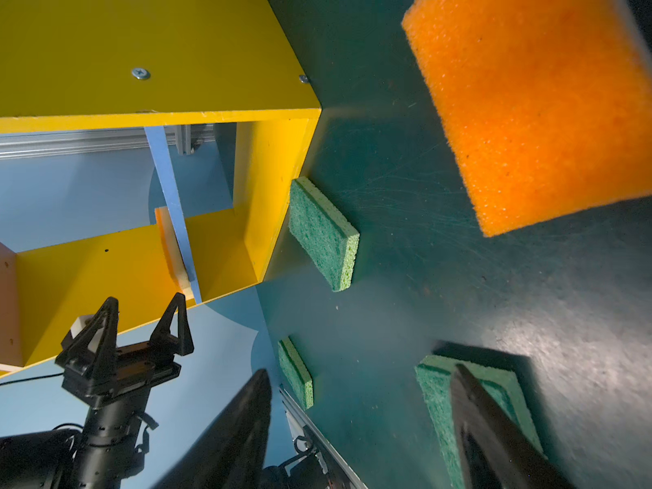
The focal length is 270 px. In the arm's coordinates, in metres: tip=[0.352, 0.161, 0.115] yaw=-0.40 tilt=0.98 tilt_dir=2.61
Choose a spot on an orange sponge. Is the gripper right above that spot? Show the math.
Orange sponge: at (568, 133)
Spot straight below the gripper: (509, 281)
Offset right in the picture: about 0.018 m
Offset up in the picture: about 0.074 m
Picture right, in the arm's axes = (cos(yaw), sin(yaw)) = (cos(-0.40), sin(-0.40)) = (0.921, -0.389)
Picture up, in the arm's axes = (-sin(yaw), cos(yaw)) = (0.389, 0.921)
Move = offset right * picture right + offset up * picture up = 0.018 * (0.921, -0.389) + 0.074 * (0.389, 0.921) = (0.045, 0.061) m
Goal = tip + move = (0.352, 0.161) + (0.045, 0.061) = (0.397, 0.222) m
Distance to move = sqrt(0.045^2 + 0.061^2) = 0.076 m
Lined up (within 0.02 m)? 0.076 >= 0.02, so no
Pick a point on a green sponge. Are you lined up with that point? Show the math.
Green sponge: at (323, 231)
Spot straight below the gripper: (509, 281)
Offset right in the picture: about -0.171 m
Offset up in the picture: about -0.025 m (as if seen from straight overhead; perspective puts the point's pixel above the landing spot)
Picture right, in the arm's axes = (cos(yaw), sin(yaw)) = (cos(-0.40), sin(-0.40)) = (0.921, -0.389)
Picture up, in the arm's axes = (-sin(yaw), cos(yaw)) = (0.389, 0.921)
Move = offset right * picture right + offset up * picture up = -0.171 * (0.921, -0.389) + (-0.025) * (0.389, 0.921) = (-0.167, 0.043) m
Goal = tip + move = (0.352, 0.161) + (-0.167, 0.043) = (0.185, 0.204) m
Distance to move = sqrt((-0.167)^2 + 0.043^2) = 0.172 m
Lined up (within 0.02 m)? 0.172 >= 0.02, so no
